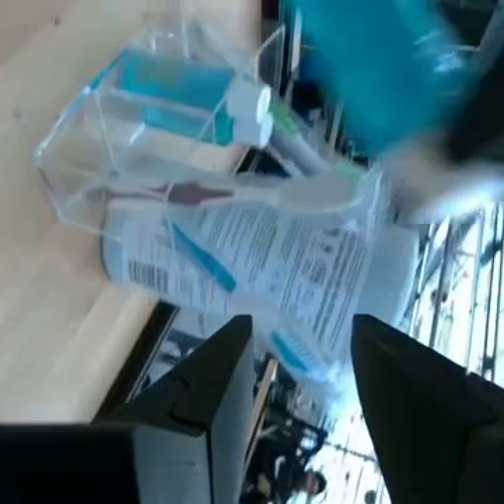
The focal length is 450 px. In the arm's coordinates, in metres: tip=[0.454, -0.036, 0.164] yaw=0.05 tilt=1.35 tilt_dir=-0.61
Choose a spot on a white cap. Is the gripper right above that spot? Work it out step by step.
White cap: pixel (248, 95)
Spot straight below the gripper: left of the image
Offset right in the image ≈ 0.160 m
Offset up in the image ≈ -0.065 m
Image right, in the arm's axes = (cos(yaw), sin(yaw)) = (cos(0.05), sin(0.05)) = (0.999, 0.050)
Image up, in the arm's axes = (-sin(yaw), cos(yaw)) = (-0.050, 0.999)
Move = offset right * image right + offset up * image up = 0.160 * (0.999, 0.050) + (-0.065) * (-0.050, 0.999) = (0.163, -0.057) m
Target = tip + move = (0.454, -0.036) + (0.163, -0.057) = (0.617, -0.093) m
Distance to move = sqrt(0.163^2 + (-0.057)^2) = 0.173 m
Lined up (within 0.02 m)? 0.173 >= 0.02, so no
